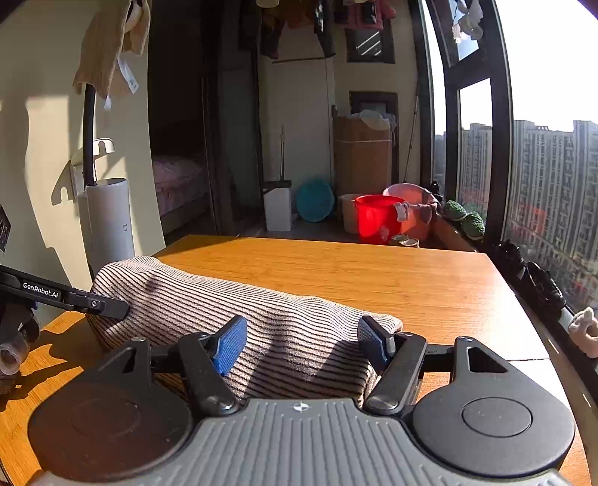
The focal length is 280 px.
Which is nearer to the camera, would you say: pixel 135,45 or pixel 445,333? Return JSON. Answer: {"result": "pixel 445,333"}
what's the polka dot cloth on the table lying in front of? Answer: the cloth on the table is actually striped, not polka dot, and it's lying right in front of the gripper.
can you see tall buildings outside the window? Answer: yes, there are tall buildings visible through the window.
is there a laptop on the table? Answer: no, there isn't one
